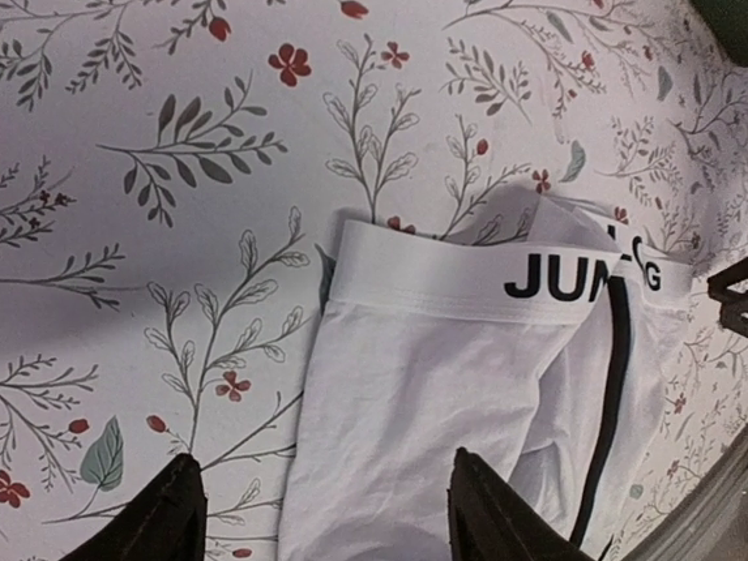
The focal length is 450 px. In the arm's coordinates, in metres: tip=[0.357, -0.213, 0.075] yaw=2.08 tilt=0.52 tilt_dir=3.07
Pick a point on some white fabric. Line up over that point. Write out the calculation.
White fabric: pixel (427, 365)
Spot straight below the gripper: (271, 386)
Error right in the picture ≈ 0.062 m
Error up in the picture ≈ 0.004 m
Picture right, in the arm's axes = (cos(yaw), sin(yaw)) = (cos(2.08), sin(2.08)) = (-0.487, 0.873)
Picture up, in the arm's axes = (-sin(yaw), cos(yaw)) = (-0.873, -0.487)
Move = error right * picture right + error up * picture up = 0.062 * (-0.487, 0.873) + 0.004 * (-0.873, -0.487) = (-0.034, 0.052) m
New position = tip + move = (0.357, -0.213) + (-0.034, 0.052) = (0.323, -0.161) m
Length of the move = sqrt((-0.034)^2 + 0.052^2) = 0.062 m
Already lined up (within 0.02 m)? 0.062 >= 0.02, so no
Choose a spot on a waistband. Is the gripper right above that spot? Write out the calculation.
Waistband: pixel (529, 283)
Spot straight below the gripper: (271, 386)
Error right in the picture ≈ 0.091 m
Error up in the picture ≈ 0.038 m
Picture right, in the arm's axes = (cos(yaw), sin(yaw)) = (cos(2.08), sin(2.08)) = (-0.487, 0.873)
Picture up, in the arm's axes = (-sin(yaw), cos(yaw)) = (-0.873, -0.487)
Move = error right * picture right + error up * picture up = 0.091 * (-0.487, 0.873) + 0.038 * (-0.873, -0.487) = (-0.077, 0.061) m
New position = tip + move = (0.357, -0.213) + (-0.077, 0.061) = (0.280, -0.152) m
Length of the move = sqrt((-0.077)^2 + 0.061^2) = 0.098 m
Lined up (within 0.02 m)? 0.098 >= 0.02, so no
